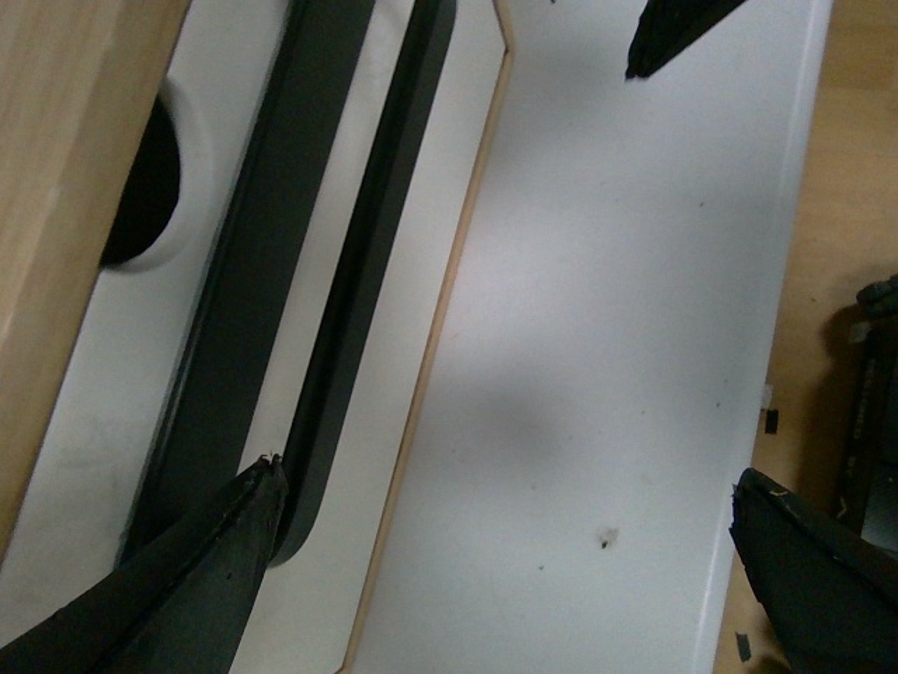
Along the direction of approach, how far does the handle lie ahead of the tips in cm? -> About 6.9 cm.
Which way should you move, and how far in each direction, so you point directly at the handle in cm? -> Left 3.6 cm; up 0.5 cm.
